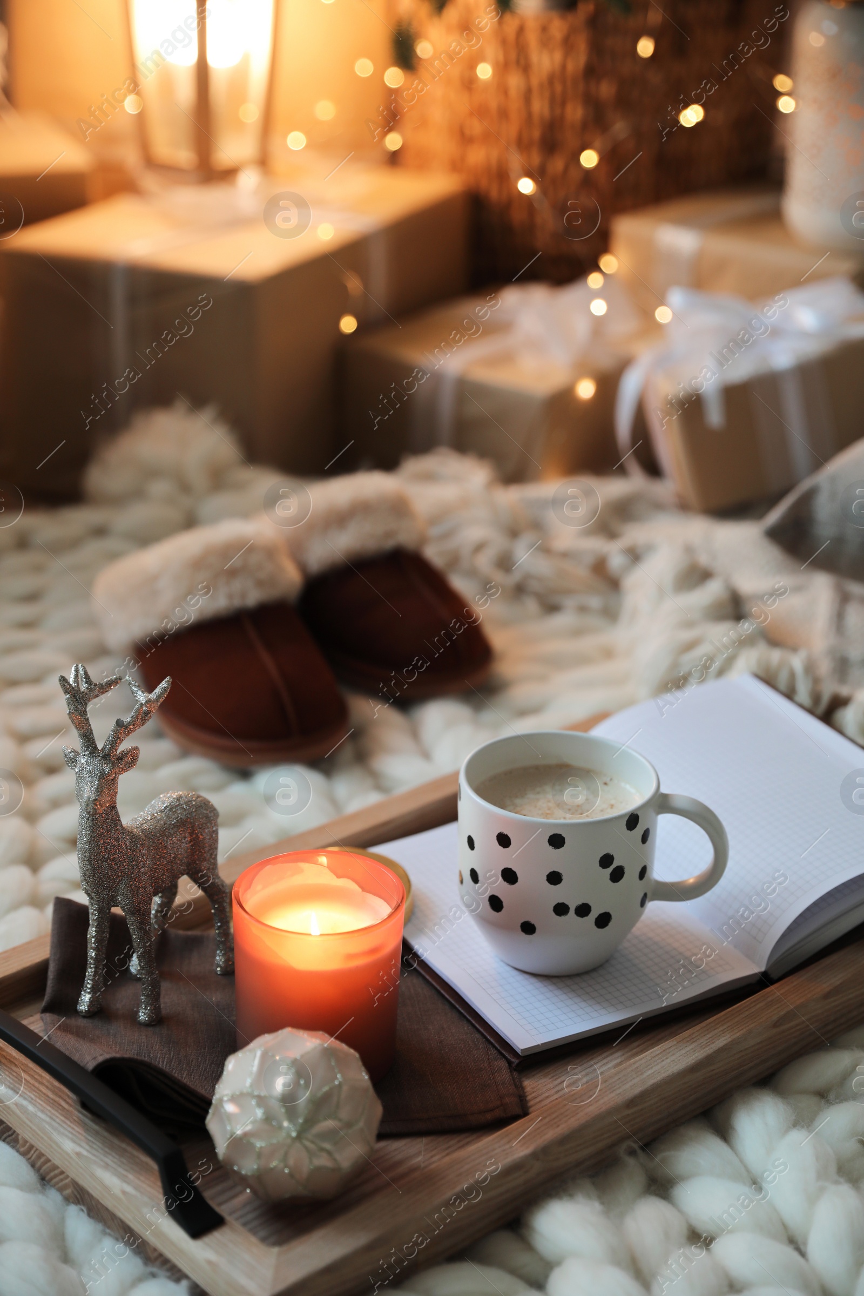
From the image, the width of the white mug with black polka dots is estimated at 10.3 cm.
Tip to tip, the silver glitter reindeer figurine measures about 14.4 cm.
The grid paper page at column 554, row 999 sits 77.3 cm from the camera.
